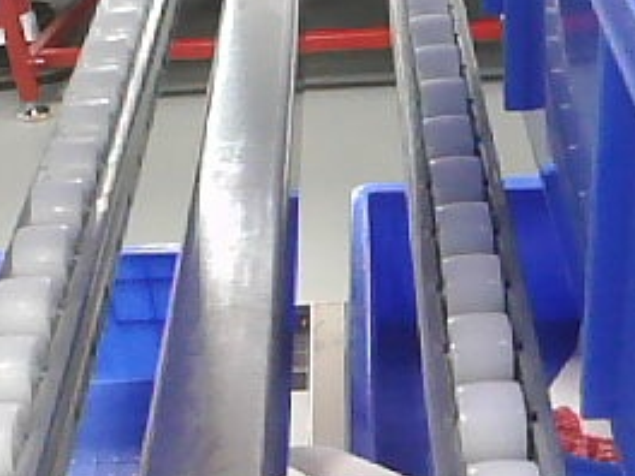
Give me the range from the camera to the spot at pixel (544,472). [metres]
0.370 metres
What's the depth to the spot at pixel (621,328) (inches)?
13.6 inches
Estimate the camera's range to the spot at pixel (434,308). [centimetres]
45.7 centimetres
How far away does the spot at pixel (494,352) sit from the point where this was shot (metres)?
0.419 metres
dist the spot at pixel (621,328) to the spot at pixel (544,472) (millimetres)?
56 millimetres
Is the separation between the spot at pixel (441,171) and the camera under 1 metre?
yes
